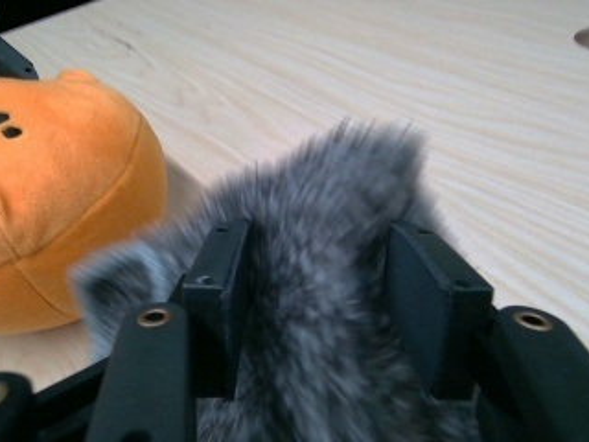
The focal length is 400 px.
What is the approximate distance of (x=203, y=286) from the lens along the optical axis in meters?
0.071

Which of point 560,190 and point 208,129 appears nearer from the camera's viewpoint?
point 560,190

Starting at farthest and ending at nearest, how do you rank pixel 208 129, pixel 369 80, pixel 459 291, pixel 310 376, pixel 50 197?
pixel 369 80 → pixel 208 129 → pixel 50 197 → pixel 310 376 → pixel 459 291

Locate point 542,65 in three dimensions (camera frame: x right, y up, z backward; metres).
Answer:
(0.187, 0.118, -0.308)

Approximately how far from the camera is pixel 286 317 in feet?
0.321

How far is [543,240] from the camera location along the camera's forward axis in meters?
0.197

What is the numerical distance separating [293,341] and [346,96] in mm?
246

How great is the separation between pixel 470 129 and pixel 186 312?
0.246 m

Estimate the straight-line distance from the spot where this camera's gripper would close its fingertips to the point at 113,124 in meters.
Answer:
0.102

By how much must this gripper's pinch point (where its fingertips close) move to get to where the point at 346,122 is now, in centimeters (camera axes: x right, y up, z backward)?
(3.2, 7.5, -16.7)

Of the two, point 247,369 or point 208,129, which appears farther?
point 208,129

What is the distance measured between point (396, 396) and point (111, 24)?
528 mm

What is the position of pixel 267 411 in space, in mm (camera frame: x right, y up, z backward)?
(-6, -44, -91)

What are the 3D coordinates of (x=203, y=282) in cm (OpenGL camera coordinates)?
(-1.7, -1.1, -7.2)

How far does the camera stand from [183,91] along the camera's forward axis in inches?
13.28

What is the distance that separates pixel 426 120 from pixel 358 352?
21.8 cm

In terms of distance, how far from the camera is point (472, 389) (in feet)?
0.245

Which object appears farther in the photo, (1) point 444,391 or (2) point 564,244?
(2) point 564,244

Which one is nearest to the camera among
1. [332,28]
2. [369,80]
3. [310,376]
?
[310,376]

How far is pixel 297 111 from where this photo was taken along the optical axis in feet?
0.979

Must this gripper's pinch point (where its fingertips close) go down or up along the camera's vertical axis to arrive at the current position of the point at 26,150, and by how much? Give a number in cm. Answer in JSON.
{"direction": "up", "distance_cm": 3.1}

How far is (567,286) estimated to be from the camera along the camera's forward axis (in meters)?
0.179

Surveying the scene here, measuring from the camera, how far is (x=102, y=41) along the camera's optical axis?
0.436m

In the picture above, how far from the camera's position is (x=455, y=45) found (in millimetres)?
346

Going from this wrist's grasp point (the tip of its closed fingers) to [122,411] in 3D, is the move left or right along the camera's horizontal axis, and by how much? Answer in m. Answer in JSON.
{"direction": "left", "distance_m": 0.025}

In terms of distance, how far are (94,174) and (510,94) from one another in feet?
0.901

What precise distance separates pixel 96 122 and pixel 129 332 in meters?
0.118
